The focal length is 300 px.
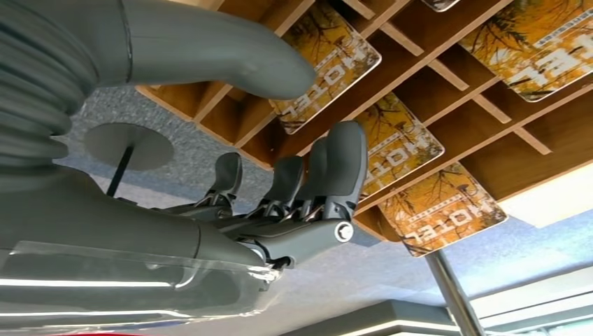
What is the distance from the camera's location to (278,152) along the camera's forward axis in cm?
20.4

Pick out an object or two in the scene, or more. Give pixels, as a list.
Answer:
- rack (503, 132)
- cards (402, 143)
